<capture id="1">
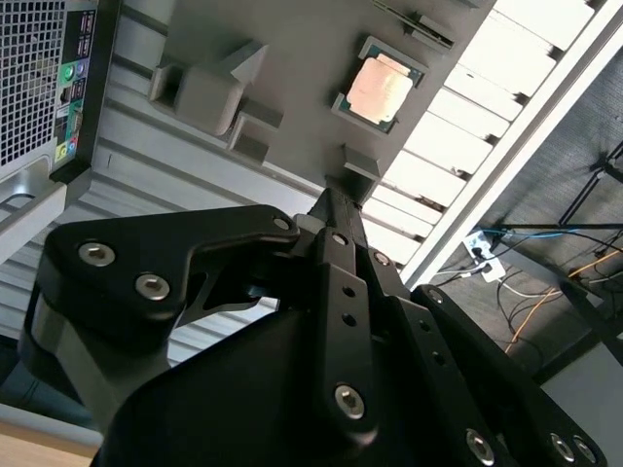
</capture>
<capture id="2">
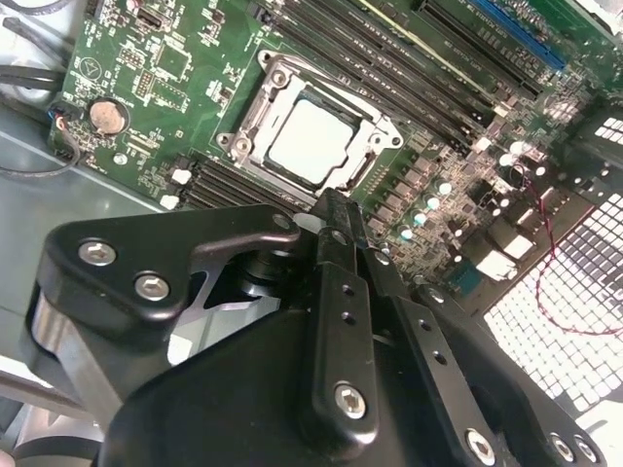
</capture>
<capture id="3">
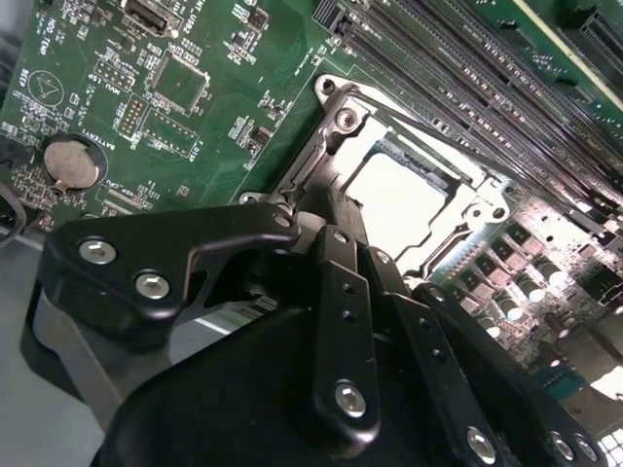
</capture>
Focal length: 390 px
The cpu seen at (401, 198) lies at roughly 6.3 in from the camera.
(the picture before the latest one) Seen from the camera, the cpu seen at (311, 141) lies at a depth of 9.5 in.
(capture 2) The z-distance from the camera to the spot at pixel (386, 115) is 9.4 in.
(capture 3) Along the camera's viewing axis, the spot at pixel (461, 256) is 7.3 in out.
